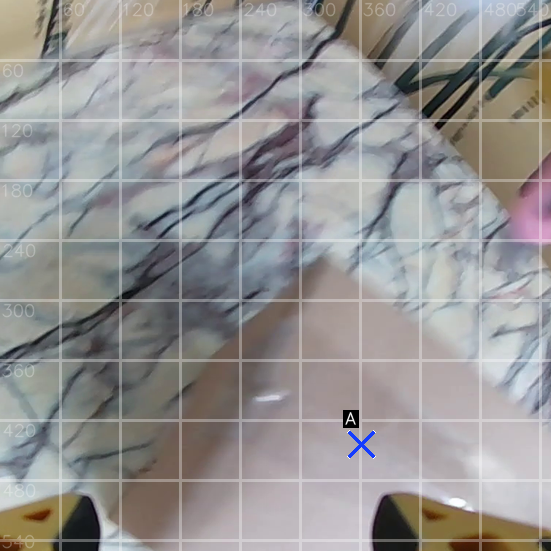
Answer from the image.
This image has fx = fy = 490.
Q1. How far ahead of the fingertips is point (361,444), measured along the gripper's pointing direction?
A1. 2.0 inches

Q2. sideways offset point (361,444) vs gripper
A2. 2.0 inches right

